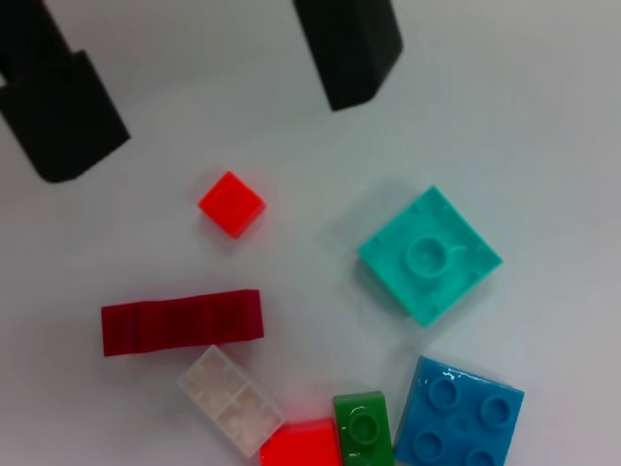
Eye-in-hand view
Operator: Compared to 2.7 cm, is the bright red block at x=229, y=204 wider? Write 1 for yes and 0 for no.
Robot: 0
